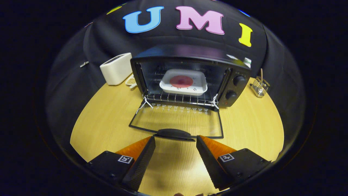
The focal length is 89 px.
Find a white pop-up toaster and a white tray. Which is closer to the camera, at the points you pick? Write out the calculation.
White pop-up toaster: pixel (116, 68), depth ≈ 34.1 cm
White tray: pixel (165, 85), depth ≈ 26.5 cm
Compare the depths: 26.5 < 34.1
Answer: white tray
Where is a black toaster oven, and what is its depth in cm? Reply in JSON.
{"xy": [190, 78], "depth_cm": 28.6}
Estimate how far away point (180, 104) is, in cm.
32.5
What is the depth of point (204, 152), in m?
0.10
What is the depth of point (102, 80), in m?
0.49
